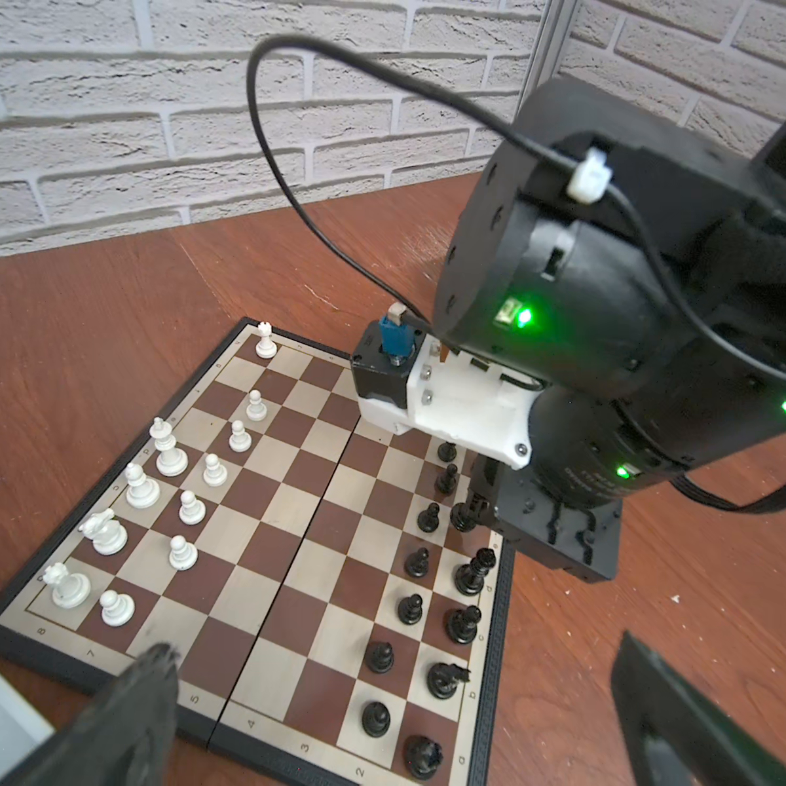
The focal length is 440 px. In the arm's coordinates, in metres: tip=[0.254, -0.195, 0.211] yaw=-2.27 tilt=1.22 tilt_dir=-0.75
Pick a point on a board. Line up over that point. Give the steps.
Board: pixel (270, 617)
Going straight down, the gripper lands at: (343, 777)
Error right in the image: about -0.051 m
Error up in the image: about 0.070 m
Image right, in the arm's axes = (cos(yaw), sin(yaw)) = (cos(-2.27), sin(-2.27)) = (-0.644, -0.765)
Image up, in the arm's axes = (-sin(yaw), cos(yaw)) = (0.765, -0.644)
Move = error right * image right + error up * image up = -0.051 * (-0.644, -0.765) + 0.070 * (0.765, -0.644) = (0.086, -0.006) m
Goal = tip + move = (0.254, -0.195) + (0.086, -0.006) = (0.340, -0.201) m
Length of the move = sqrt(0.086^2 + (-0.006)^2) = 0.086 m
Lined up before the move (within 0.02 m)? 0.086 >= 0.02, so no
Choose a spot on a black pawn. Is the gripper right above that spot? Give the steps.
Black pawn: pixel (375, 718)
Going straight down, the gripper lands at: (343, 777)
Error right in the image: about 0.015 m
Error up in the image: about 0.021 m
Image right, in the arm's axes = (cos(yaw), sin(yaw)) = (cos(-2.27), sin(-2.27)) = (-0.644, -0.765)
Image up, in the arm's axes = (-sin(yaw), cos(yaw)) = (0.765, -0.644)
Move = error right * image right + error up * image up = 0.015 * (-0.644, -0.765) + 0.021 * (0.765, -0.644) = (0.006, -0.025) m
Goal = tip + move = (0.254, -0.195) + (0.006, -0.025) = (0.260, -0.220) m
Length of the move = sqrt(0.006^2 + (-0.025)^2) = 0.026 m
Lined up (within 0.02 m)? 0.026 >= 0.02, so no
